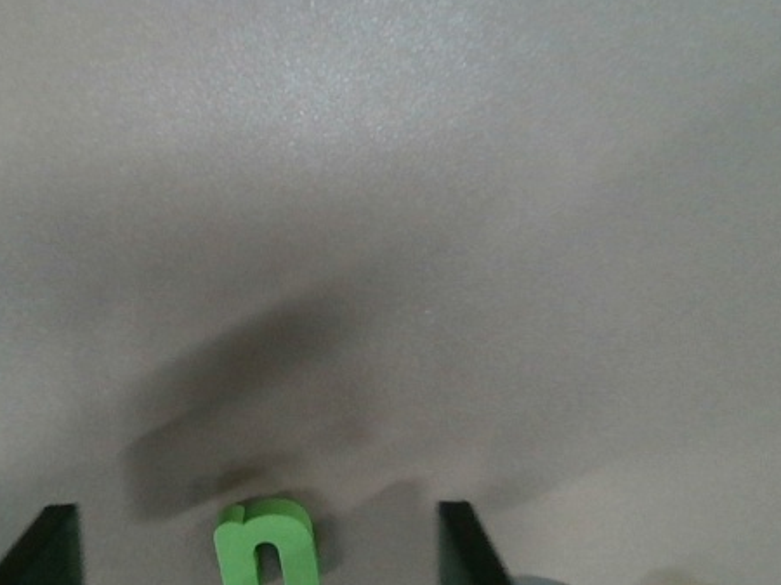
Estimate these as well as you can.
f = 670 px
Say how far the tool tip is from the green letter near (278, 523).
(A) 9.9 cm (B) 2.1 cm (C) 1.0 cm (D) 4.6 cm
(C) 1.0 cm

